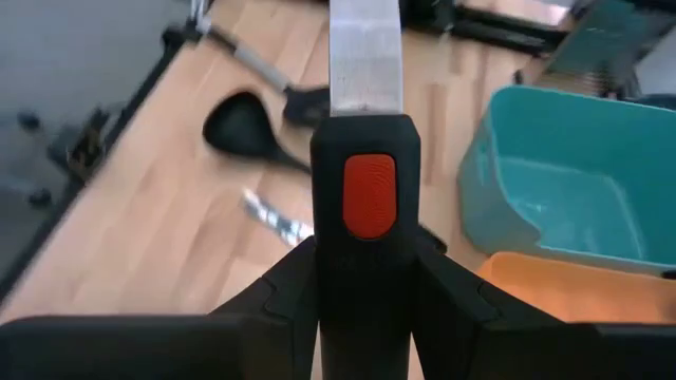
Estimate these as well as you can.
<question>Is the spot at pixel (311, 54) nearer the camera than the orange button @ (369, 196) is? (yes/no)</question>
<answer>No.</answer>
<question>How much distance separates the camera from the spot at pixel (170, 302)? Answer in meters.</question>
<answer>About 0.358 m from the camera.</answer>
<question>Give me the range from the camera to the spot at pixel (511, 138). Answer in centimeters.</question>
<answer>Roughly 46.4 cm.</answer>
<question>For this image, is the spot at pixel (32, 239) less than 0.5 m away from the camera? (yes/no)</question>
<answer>Yes.</answer>
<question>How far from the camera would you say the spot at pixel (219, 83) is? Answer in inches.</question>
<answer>The depth is 20.1 in.</answer>
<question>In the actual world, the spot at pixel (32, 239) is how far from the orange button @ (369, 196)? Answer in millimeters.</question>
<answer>I get 449 mm.</answer>
